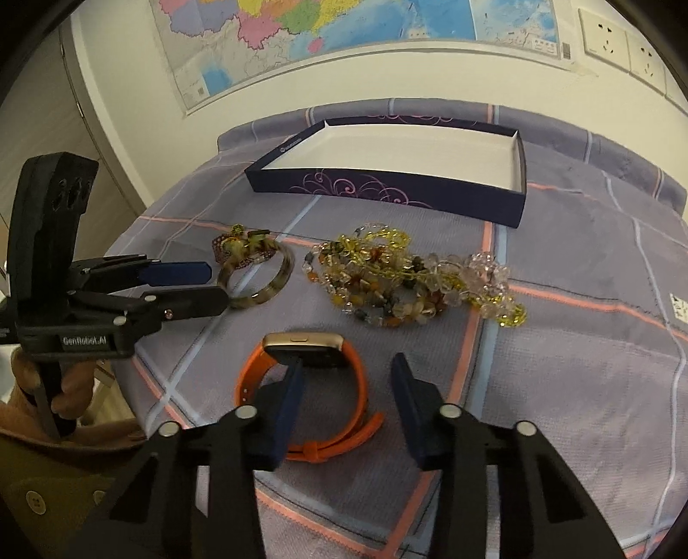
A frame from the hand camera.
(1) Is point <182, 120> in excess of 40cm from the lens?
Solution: Yes.
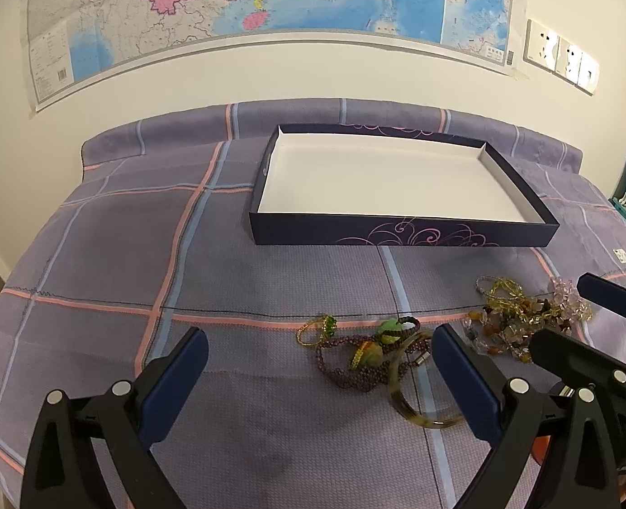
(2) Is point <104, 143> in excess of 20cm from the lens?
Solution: Yes.
